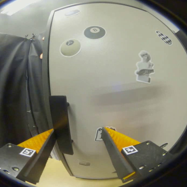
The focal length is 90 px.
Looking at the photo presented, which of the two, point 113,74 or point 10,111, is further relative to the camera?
point 10,111

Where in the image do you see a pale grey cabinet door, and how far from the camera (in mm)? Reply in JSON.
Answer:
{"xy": [120, 97], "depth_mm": 121}

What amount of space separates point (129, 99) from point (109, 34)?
0.12m

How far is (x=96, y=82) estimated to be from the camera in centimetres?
12.6

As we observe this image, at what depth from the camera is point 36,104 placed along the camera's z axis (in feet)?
1.76

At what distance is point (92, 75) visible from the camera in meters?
0.13

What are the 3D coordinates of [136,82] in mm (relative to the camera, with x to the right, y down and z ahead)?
(61, -17, 114)

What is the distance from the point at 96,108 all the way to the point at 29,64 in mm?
682

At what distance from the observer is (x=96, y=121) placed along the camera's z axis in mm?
131

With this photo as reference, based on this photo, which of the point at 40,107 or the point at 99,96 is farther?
the point at 40,107

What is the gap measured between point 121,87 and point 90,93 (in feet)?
0.15

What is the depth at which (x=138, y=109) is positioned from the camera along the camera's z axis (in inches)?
4.56

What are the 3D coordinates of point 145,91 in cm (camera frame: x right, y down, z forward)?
(7.5, -0.4, 11.1)

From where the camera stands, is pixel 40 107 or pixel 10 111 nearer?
pixel 10 111

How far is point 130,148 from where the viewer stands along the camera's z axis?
0.07 m

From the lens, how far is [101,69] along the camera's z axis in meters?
0.12

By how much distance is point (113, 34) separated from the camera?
0.11m

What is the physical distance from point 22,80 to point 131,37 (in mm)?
651
